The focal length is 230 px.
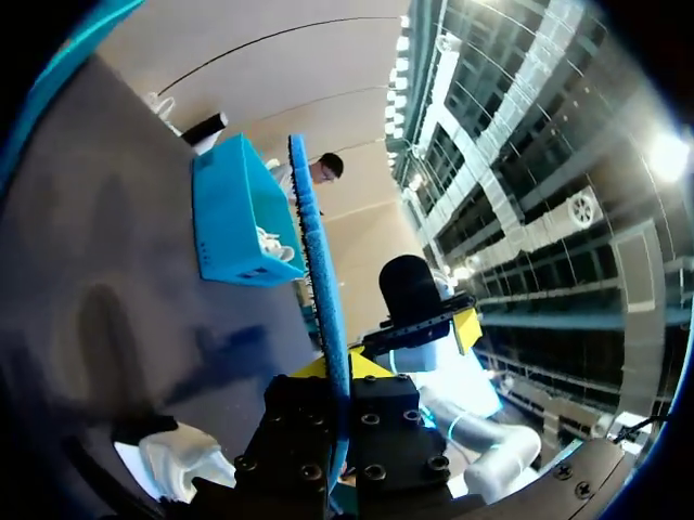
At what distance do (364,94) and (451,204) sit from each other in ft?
17.30

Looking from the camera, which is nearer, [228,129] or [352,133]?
[228,129]

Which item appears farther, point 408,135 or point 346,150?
point 408,135

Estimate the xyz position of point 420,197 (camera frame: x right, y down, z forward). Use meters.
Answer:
(2.578, -2.311, 7.331)

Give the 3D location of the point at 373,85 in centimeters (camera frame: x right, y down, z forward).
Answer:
(24.1, -151.8, 148.2)

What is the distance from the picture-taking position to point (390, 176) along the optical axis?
8.619 feet

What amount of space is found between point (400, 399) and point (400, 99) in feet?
22.17

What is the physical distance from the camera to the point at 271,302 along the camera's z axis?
711 millimetres

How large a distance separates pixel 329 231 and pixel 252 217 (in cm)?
247.3

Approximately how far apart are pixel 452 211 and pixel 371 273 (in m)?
4.79

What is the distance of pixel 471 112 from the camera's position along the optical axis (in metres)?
4.04

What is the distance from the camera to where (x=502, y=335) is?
18.161 ft

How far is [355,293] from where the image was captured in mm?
2493

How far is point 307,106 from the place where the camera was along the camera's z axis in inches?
61.81

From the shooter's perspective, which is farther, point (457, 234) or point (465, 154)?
point (457, 234)

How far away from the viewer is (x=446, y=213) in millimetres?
6380

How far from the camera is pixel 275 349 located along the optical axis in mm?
611

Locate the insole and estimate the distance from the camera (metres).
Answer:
[320, 282], 0.064 metres
